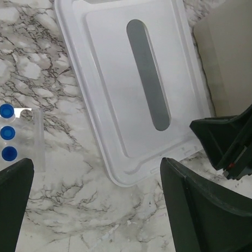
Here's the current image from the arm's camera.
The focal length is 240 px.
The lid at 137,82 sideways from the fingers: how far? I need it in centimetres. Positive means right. 5.3
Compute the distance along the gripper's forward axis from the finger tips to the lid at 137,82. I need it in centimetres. 21.4
